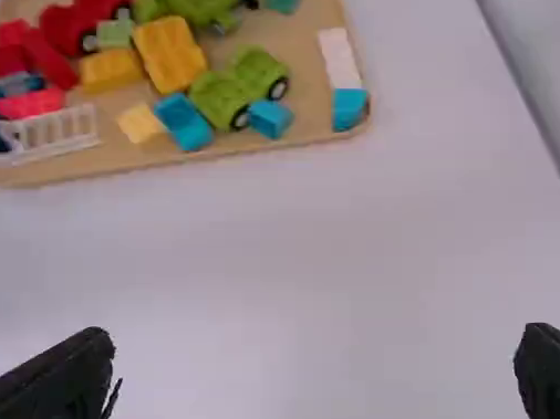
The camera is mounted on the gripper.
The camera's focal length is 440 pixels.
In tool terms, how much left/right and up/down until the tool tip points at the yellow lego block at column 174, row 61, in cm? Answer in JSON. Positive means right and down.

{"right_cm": -14.3, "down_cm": -0.1}

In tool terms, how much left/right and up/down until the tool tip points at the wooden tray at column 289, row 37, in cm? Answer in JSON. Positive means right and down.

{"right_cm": -3.1, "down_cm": -1.6}

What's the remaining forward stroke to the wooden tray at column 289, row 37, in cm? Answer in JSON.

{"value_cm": 43.8}

